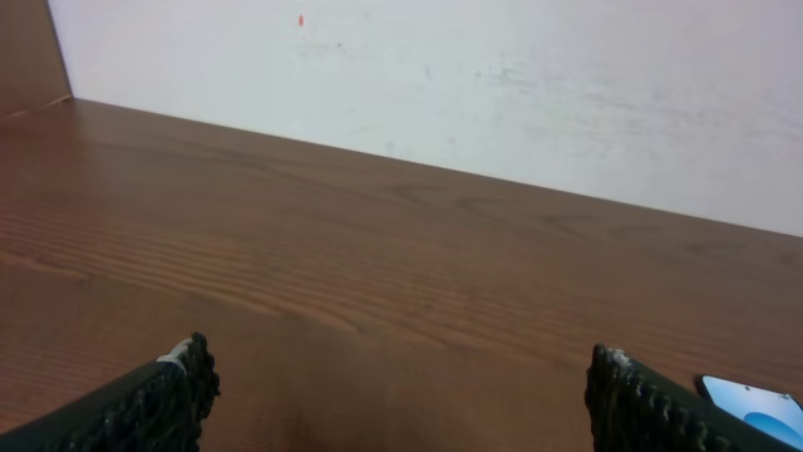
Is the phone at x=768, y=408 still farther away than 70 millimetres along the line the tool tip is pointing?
yes
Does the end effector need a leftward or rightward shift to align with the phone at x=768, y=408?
right
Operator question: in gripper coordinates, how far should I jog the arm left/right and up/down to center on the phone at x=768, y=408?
right by 277 millimetres, down by 188 millimetres
